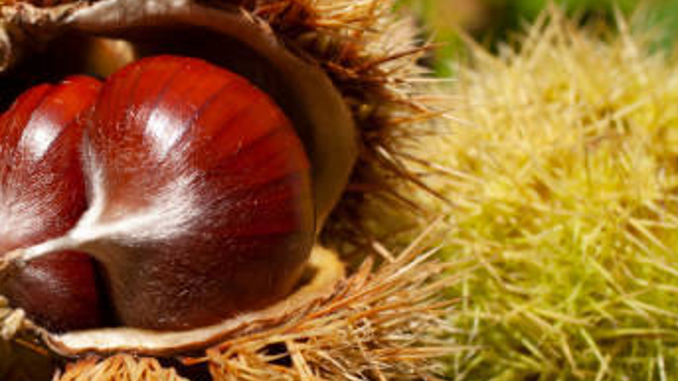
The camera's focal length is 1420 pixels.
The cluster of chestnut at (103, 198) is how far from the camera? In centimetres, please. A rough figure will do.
15 cm

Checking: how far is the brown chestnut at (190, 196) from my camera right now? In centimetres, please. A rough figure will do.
15 cm

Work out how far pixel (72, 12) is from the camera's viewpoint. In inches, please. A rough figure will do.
6 in

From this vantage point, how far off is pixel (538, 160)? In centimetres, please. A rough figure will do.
17 cm

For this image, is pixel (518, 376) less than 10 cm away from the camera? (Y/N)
N

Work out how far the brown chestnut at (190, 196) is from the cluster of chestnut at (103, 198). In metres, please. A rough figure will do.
0.01 m

